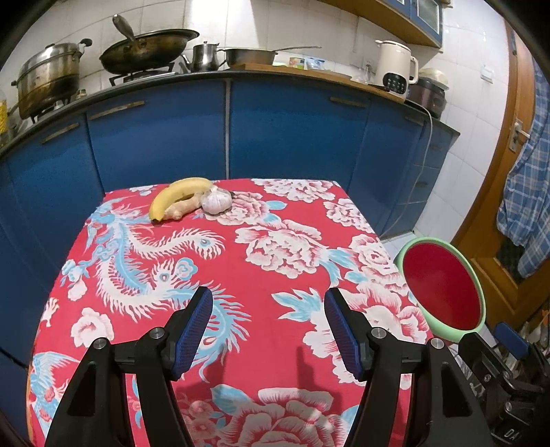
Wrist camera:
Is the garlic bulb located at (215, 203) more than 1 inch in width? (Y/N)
Y
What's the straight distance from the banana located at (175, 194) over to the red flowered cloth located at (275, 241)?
8.1 inches
